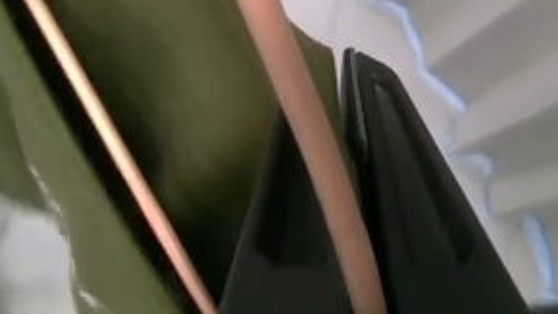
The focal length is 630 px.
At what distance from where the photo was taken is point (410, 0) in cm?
142.7

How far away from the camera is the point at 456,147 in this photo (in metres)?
1.391

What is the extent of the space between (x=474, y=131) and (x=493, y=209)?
18.5 cm

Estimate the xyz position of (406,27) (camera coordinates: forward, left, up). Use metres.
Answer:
(1.467, -0.307, 0.310)

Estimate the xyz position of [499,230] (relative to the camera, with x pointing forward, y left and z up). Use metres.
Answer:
(1.419, -0.496, -0.162)

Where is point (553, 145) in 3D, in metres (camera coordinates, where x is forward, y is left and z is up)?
(1.224, -0.541, 0.024)

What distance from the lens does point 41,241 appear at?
1065 millimetres

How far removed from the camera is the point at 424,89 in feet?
4.725

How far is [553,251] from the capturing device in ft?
4.630

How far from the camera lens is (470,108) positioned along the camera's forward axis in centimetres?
140.2

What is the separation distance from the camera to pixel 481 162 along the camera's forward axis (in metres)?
1.421

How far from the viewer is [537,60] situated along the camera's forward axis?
1218mm

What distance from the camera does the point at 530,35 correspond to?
119.7cm
